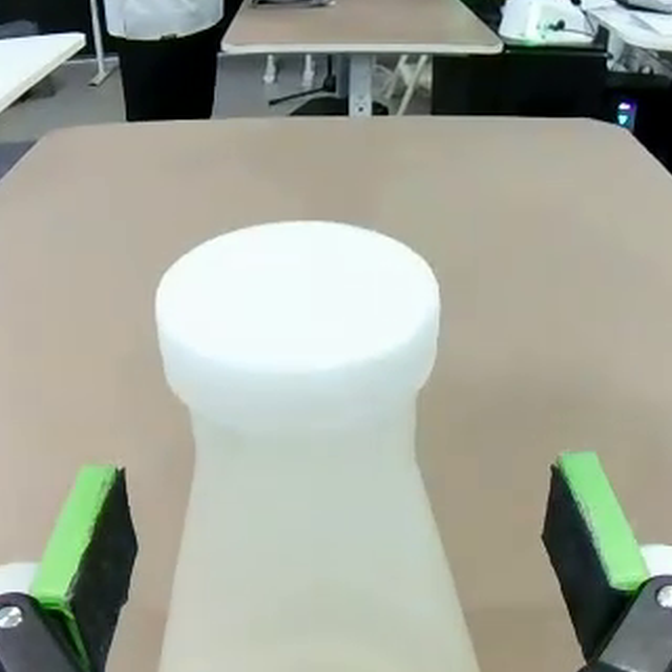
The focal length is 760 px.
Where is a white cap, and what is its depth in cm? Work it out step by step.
Pixel: (309, 318)
Edges: (158, 324), (437, 324)
Span in pixels = 437 - 158 = 279 px
Actual span ~ 4.9 cm
Distance from the camera = focal length * actual span / span in pixels = 760 * 4.9 / 279 = 13.3 cm
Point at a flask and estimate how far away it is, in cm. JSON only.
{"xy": [290, 444], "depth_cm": 12.7}
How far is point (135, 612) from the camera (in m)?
0.26
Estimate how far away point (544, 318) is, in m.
0.43
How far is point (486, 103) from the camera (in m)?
1.72
